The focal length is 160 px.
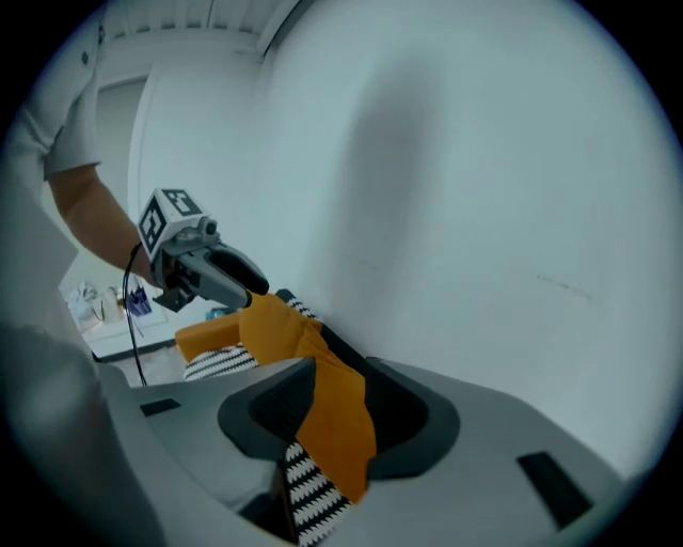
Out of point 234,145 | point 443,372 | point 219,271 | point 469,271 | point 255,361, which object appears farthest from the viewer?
point 234,145

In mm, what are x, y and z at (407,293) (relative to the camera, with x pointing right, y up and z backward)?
(144, -37, -350)

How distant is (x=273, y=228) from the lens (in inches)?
34.51

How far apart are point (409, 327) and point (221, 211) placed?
150.4 centimetres

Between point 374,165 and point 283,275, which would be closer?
point 374,165

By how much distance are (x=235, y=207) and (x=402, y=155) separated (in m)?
1.37

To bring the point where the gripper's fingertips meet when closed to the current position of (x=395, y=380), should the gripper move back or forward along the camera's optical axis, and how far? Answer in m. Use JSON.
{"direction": "back", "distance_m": 0.033}

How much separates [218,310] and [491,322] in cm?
173.0

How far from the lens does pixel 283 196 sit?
746 millimetres

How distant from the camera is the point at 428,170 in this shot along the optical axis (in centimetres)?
25.2

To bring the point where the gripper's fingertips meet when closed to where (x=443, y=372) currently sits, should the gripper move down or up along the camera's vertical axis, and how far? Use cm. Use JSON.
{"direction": "down", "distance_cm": 16.3}

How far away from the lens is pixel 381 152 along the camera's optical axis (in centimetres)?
31.5

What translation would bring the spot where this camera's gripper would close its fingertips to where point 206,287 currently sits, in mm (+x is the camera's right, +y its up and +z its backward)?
(-149, 40, -45)

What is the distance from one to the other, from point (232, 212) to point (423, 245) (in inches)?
56.65

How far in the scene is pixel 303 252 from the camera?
0.68m

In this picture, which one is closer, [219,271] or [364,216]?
[219,271]

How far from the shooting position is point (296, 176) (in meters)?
0.63

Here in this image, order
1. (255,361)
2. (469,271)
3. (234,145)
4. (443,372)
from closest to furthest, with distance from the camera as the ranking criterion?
1. (469,271)
2. (443,372)
3. (255,361)
4. (234,145)

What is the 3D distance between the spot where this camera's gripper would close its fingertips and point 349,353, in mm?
474

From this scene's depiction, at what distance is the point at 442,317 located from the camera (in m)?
0.29

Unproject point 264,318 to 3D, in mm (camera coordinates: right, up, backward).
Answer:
(-325, -173, -613)

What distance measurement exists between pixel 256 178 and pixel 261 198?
247 mm

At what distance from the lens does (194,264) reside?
0.478 ft

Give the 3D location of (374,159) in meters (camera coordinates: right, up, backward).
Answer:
(0.074, 0.283, -0.336)

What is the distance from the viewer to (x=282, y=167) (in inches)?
28.68

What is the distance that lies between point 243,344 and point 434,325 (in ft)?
2.79

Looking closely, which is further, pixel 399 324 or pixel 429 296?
pixel 399 324
